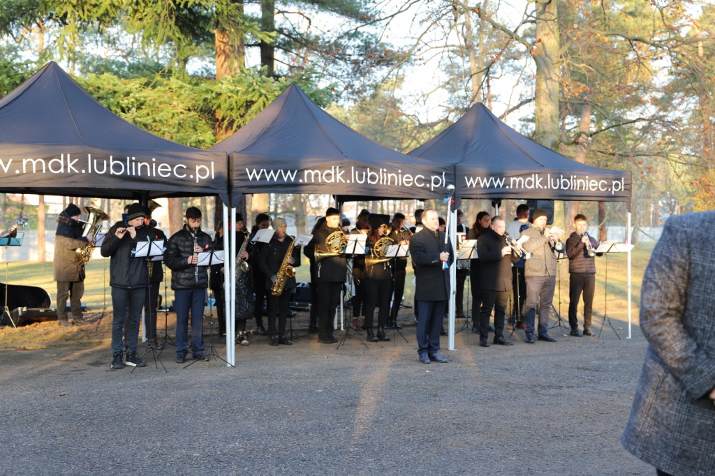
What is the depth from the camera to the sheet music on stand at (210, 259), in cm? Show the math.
Edges: (197, 259), (224, 257)
True span across the line of sight: about 35.1 cm
Span in the image = sqrt((224 - 197)^2 + (259 - 257)^2) = 27 px
Focal length: about 710 px
Distance from the camera = focal length * true span / span in the image = 710 * 35.1 / 27 = 923.0 cm
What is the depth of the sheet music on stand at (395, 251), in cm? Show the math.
Edges: (386, 252), (409, 252)
True span across the line of sight: about 34.3 cm
Span in the image = 409 - 386 = 23 px
Distance from the camera = focal length * true span / span in the image = 710 * 34.3 / 23 = 1058.8 cm
